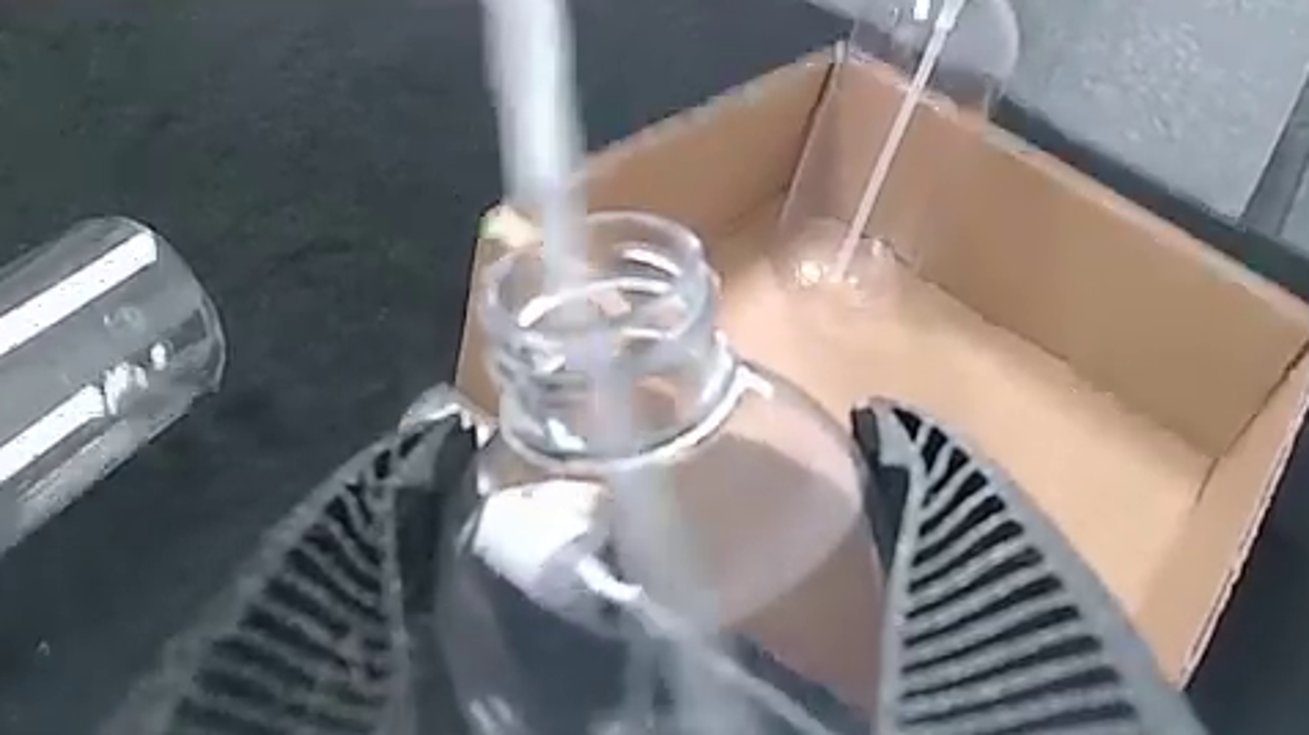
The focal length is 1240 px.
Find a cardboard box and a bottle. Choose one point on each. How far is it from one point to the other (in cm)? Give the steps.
Cardboard box: pixel (1099, 349), depth: about 34.2 cm
Bottle: pixel (659, 582), depth: about 11.4 cm
Gap in the image plane: about 11.3 cm
Depth gap = 34.2 - 11.4 = 22.8 cm
Total distance = sqrt(gap in the image plane^2 + depth gap^2) = sqrt(11.3^2 + 22.8^2) = 25.4 cm
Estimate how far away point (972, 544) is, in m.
0.108
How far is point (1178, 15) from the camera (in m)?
0.590
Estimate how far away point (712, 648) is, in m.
0.112
